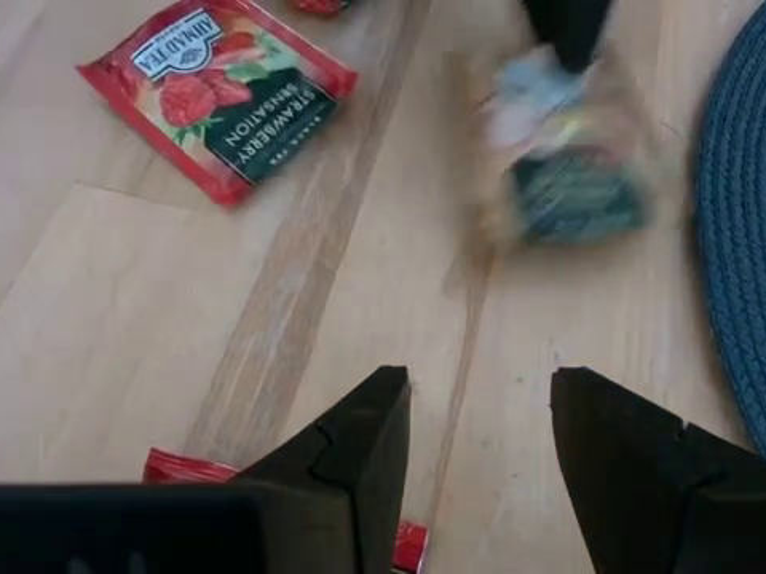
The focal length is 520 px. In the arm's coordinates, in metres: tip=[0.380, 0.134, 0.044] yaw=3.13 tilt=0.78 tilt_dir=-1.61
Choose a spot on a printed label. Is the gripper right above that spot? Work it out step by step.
Printed label: pixel (177, 50)
Where the gripper would land: (462, 416)
Offset right in the picture ≈ -0.100 m
Offset up in the picture ≈ 0.125 m
Picture right, in the arm's axes = (cos(yaw), sin(yaw)) = (cos(3.13), sin(3.13)) = (-1.000, 0.012)
Picture up, in the arm's axes = (-sin(yaw), cos(yaw)) = (-0.012, -1.000)
Move = offset right × picture right + offset up × picture up = -0.100 × (-1.000, 0.012) + 0.125 × (-0.012, -1.000) = (0.099, -0.126) m
Goal = tip + move = (0.380, 0.134) + (0.099, -0.126) = (0.479, 0.008) m
Length of the move = √(0.099² + (-0.126)²) = 0.160 m
Lined up (within 0.02 m)? 0.160 ≥ 0.02, so no
